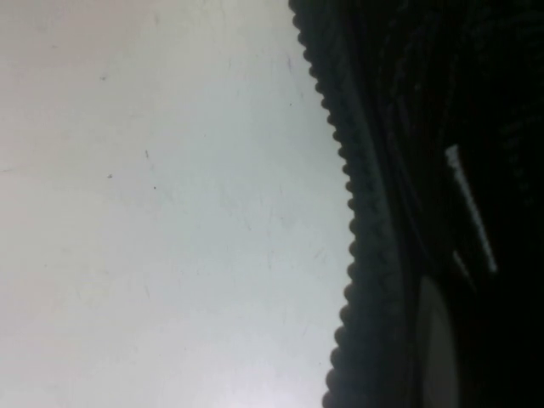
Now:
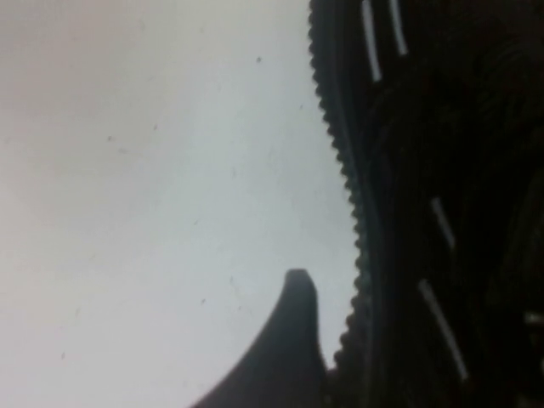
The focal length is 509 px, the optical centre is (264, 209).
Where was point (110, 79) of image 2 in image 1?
out of view
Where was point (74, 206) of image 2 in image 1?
out of view
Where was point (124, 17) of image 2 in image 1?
out of view
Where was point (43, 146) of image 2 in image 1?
out of view
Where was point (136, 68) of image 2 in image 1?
out of view
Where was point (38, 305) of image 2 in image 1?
out of view
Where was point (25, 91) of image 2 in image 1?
out of view
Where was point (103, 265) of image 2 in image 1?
out of view
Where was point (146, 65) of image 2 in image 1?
out of view
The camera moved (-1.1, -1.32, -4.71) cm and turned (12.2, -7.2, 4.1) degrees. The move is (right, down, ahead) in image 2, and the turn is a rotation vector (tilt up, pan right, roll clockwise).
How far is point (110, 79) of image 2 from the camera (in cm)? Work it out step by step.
Match in image 1: out of view, so can't triangulate
Depth by eye ≈ 35.3 cm
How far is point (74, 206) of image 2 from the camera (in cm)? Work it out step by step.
Match in image 1: out of view, so can't triangulate
Depth by eye ≈ 33.4 cm
